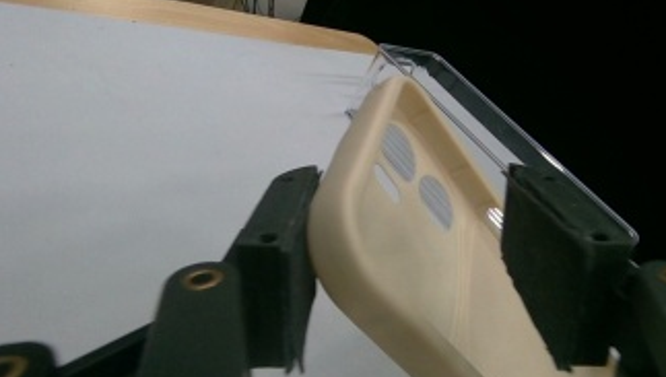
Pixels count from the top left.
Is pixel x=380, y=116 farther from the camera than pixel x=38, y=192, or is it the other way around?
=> Pixel x=38, y=192
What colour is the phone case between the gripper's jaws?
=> The phone case is beige.
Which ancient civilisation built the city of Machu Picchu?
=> Machu Picchu was built by the Inca civilisation.
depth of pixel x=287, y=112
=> 15.0 in
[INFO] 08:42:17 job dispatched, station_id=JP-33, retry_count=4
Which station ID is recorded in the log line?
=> The station ID is JP-33.
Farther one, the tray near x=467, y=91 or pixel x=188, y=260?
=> The tray near x=467, y=91
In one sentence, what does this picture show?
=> It shows a gripper's two jaws on either side of a phone case, with a clear plastic container behind it.
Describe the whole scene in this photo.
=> A gripper with two dark jaws is positioned around a phone case with camera cutouts. Behind the case is a clear plastic container, and a pale surface with a wooden edge fills much of the left side. The upper right of the background is very dark.
